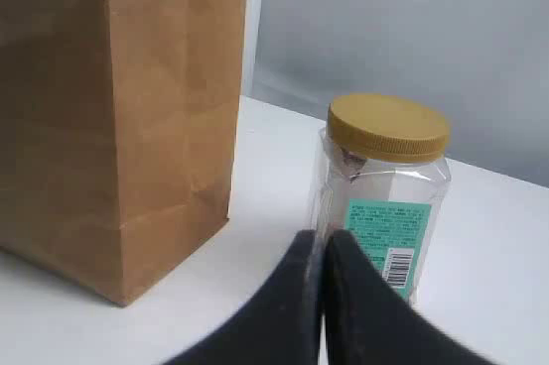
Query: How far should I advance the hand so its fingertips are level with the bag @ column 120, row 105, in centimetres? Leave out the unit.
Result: 19.7
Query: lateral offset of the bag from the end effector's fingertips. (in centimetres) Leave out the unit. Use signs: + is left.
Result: 12.1
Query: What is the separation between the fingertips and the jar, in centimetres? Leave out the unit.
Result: 23.0
